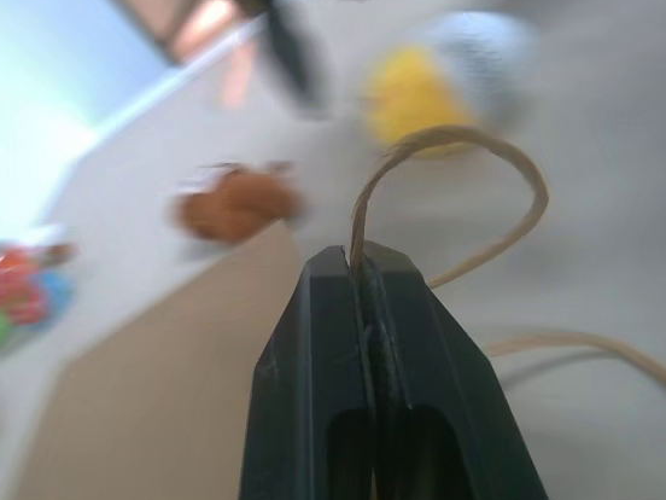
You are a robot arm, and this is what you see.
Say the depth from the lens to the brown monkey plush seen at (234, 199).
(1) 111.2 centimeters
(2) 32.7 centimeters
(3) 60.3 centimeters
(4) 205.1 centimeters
2
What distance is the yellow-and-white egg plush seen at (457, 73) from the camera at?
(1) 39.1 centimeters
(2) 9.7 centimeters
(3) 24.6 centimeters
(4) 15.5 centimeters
3
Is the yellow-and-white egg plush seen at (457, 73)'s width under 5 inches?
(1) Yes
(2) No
1
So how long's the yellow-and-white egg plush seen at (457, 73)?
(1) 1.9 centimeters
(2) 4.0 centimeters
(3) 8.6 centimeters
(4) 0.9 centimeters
3
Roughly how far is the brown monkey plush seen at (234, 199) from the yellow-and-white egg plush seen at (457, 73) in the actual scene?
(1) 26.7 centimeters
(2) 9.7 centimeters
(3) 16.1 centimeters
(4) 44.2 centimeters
3
